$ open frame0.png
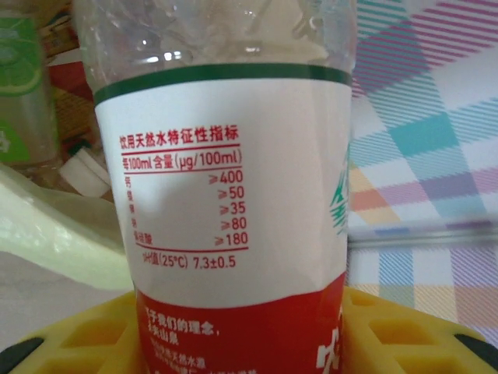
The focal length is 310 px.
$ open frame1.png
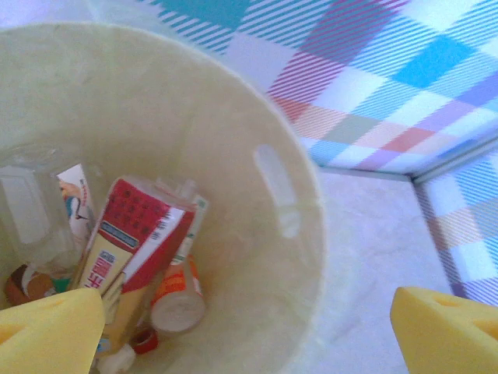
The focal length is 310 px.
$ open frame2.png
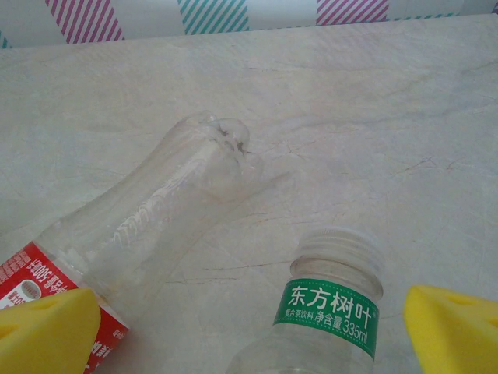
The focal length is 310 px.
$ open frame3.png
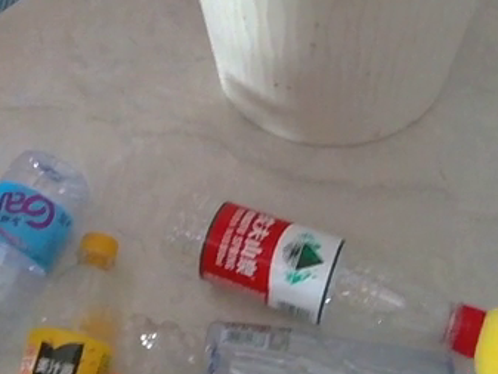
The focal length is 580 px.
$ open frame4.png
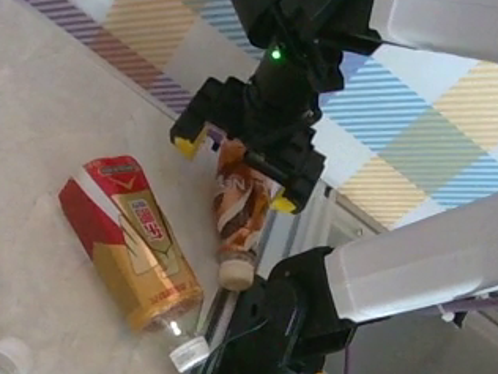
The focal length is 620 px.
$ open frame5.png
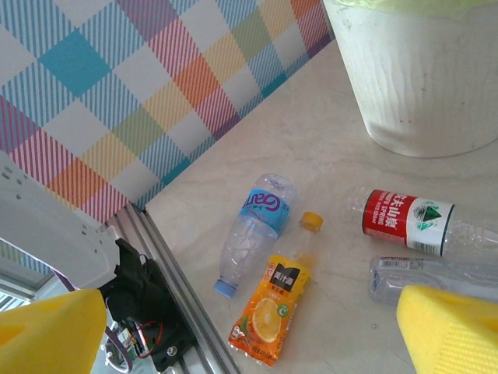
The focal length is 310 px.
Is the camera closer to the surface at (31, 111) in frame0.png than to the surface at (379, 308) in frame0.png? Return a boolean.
False
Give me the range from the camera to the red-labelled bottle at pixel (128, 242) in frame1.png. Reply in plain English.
Its depth is about 237 mm.
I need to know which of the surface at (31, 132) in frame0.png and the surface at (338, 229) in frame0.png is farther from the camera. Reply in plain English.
It's the surface at (31, 132) in frame0.png.
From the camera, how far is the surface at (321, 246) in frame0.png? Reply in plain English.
I'd estimate 63 mm.
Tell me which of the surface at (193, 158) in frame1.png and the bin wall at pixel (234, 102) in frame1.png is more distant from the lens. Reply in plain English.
The surface at (193, 158) in frame1.png is further.
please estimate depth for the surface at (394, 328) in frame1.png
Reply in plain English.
92 mm, roughly.
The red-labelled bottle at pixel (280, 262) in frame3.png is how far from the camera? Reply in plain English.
Depth: 409 mm.
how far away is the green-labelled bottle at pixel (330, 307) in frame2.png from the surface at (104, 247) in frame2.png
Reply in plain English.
They're about 98 mm apart.
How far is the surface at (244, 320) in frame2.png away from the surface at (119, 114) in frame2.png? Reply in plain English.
I'd say 227 mm.
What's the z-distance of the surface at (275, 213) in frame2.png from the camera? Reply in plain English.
The camera is 201 mm from the surface at (275, 213) in frame2.png.
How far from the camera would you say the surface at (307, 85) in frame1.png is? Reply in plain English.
About 459 mm from the camera.
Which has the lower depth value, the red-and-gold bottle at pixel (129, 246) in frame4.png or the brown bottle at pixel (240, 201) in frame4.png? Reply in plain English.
It looks like the red-and-gold bottle is nearer.
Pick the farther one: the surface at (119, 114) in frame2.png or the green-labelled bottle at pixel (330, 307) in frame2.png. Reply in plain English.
I think the surface at (119, 114) in frame2.png.
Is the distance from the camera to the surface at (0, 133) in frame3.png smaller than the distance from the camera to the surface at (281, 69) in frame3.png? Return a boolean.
False
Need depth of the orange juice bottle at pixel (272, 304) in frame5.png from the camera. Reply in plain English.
It's roughly 369 mm from the lens.
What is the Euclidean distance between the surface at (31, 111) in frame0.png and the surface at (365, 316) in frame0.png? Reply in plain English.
roughly 182 mm
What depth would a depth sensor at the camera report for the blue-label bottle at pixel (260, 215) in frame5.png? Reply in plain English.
The camera is 449 mm from the blue-label bottle at pixel (260, 215) in frame5.png.
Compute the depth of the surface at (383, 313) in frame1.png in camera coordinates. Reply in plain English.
About 602 mm.
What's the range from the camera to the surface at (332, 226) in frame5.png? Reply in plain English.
The depth is 461 mm.
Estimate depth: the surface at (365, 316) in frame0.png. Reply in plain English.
Approximately 70 mm.
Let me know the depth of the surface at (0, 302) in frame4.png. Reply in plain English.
It's 447 mm away.
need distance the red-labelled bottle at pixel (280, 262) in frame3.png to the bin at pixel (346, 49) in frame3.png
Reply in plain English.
My estimate is 155 mm.
